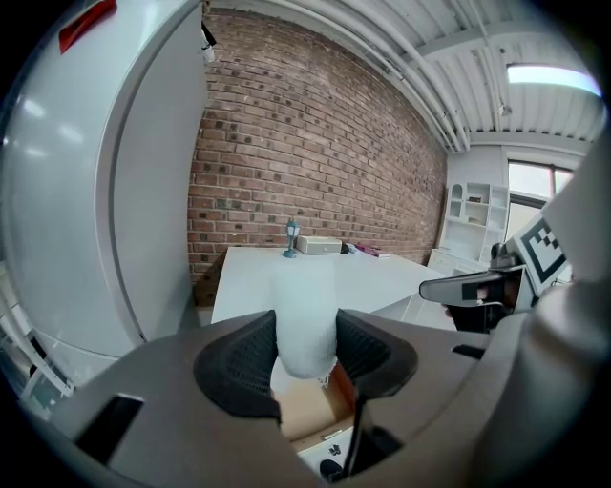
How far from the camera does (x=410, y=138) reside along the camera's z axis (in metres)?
1.19

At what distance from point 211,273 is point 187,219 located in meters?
0.32

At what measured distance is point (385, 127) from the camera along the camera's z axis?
98.8 cm

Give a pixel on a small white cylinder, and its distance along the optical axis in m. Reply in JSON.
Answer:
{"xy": [305, 319], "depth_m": 0.072}

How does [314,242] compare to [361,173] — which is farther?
[361,173]

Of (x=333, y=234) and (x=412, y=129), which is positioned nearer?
(x=333, y=234)

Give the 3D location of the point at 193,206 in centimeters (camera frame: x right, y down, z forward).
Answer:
(-54.8, -17.9, 59.7)

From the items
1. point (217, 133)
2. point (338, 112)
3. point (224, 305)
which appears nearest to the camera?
point (224, 305)

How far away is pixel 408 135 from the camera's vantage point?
115.7 cm

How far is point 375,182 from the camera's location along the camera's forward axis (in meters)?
1.07

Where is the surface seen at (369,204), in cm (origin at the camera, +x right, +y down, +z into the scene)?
(53.6, -31.4, 110.3)

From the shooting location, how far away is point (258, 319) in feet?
0.23

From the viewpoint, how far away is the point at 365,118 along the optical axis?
0.88 metres

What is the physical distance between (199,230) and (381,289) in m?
0.87

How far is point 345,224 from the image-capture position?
103.4cm

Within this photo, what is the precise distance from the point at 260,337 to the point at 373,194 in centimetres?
127.3

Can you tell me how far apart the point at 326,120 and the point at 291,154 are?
0.36 metres

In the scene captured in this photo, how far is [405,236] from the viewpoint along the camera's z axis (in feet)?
4.90
